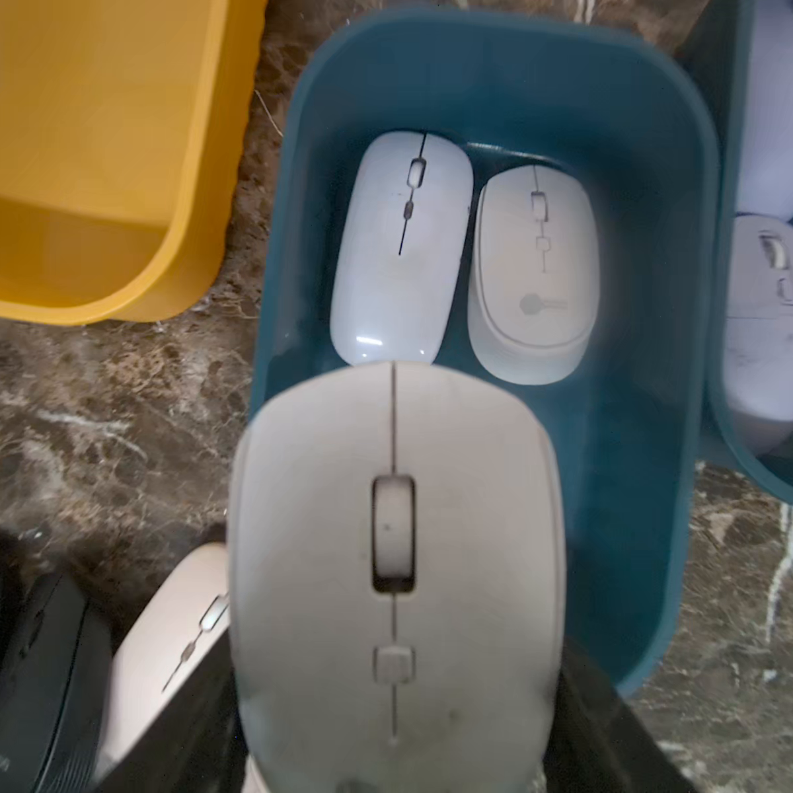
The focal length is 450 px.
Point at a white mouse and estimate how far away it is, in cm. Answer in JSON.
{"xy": [405, 232], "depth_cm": 20.4}
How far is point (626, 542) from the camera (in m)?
0.184
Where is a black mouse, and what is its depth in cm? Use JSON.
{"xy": [52, 681], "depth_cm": 19.2}
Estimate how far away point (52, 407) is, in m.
0.230
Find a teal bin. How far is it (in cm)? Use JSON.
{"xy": [572, 97], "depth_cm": 19.2}
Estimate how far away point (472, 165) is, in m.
0.230
